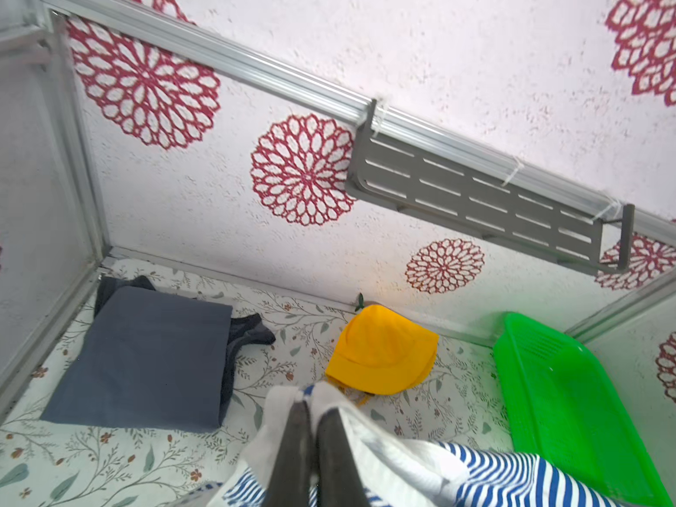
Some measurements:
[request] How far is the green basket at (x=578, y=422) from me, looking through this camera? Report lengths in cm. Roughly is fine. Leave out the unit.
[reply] 72
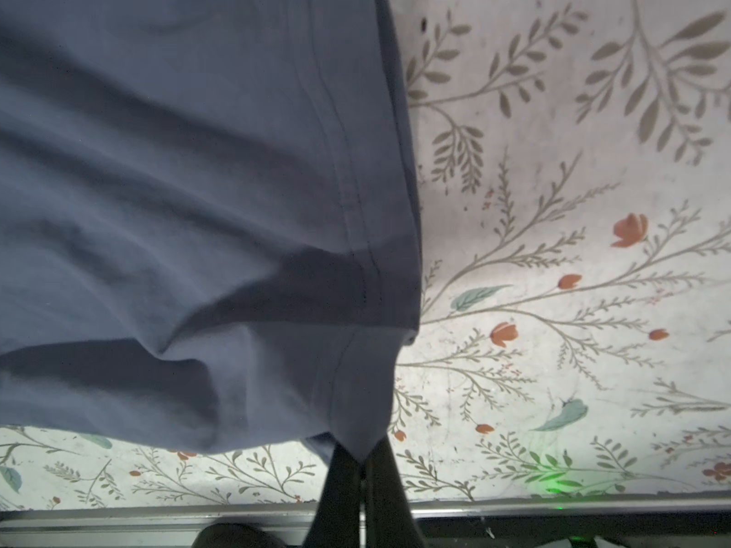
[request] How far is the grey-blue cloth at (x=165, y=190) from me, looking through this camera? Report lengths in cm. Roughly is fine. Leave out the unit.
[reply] 11
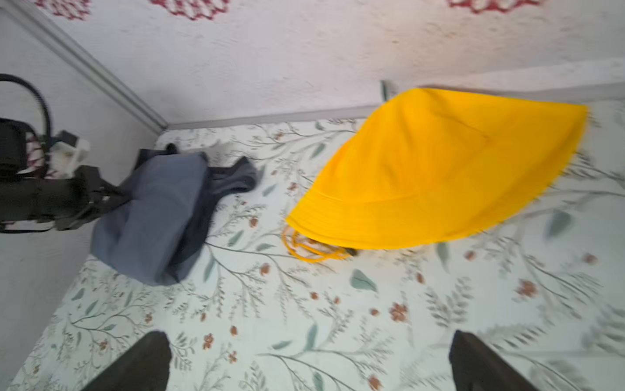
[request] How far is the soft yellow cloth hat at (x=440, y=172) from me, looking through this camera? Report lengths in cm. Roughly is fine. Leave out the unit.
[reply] 32
